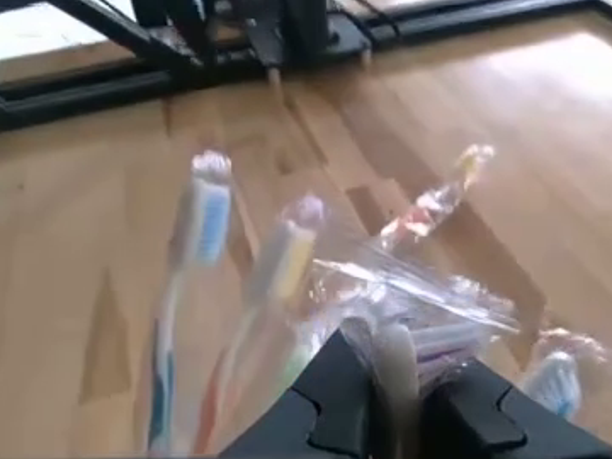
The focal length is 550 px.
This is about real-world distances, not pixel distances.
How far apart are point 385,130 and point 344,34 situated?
170 mm

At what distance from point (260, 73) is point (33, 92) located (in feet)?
0.79

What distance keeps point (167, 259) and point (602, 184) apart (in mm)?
349

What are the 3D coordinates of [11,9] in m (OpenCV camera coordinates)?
(-0.404, -0.302, 0.777)

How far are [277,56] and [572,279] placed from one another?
1.261ft

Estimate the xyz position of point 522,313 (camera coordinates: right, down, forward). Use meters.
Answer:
(0.141, 0.055, 0.347)

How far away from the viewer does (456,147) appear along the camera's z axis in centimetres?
48.6

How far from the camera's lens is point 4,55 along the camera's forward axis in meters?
0.69

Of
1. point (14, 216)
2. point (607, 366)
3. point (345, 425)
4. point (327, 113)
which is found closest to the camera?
point (345, 425)

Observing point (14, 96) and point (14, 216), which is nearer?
point (14, 216)

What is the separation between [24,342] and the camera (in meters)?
0.37

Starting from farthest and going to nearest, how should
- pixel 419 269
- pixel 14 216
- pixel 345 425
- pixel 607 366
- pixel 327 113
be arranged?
pixel 327 113, pixel 14 216, pixel 419 269, pixel 607 366, pixel 345 425

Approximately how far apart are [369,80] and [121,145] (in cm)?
26.1

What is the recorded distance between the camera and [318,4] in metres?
0.58

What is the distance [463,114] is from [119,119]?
1.122 feet

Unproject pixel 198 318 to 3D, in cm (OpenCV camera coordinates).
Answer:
(-7.2, 6.1, 37.5)

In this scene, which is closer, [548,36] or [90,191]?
[90,191]

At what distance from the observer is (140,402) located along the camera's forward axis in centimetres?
32.8

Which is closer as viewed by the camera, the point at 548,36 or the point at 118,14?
the point at 118,14

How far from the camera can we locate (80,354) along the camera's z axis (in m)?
0.36

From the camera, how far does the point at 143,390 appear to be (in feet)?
1.09

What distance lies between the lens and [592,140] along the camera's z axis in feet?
1.56

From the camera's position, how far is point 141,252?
1.387 ft
